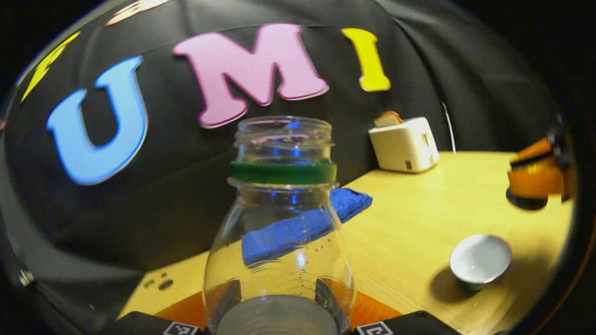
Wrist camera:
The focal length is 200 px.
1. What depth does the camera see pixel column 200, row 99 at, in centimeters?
About 40.1 cm from the camera.
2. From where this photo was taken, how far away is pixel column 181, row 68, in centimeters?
Looks like 36.5 cm.
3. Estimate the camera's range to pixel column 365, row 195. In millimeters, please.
Around 464 mm.
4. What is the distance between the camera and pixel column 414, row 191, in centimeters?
I'd estimate 43.9 cm.
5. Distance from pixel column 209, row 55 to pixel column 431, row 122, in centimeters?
Best guess: 76.0 cm.
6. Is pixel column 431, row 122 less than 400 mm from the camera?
No.
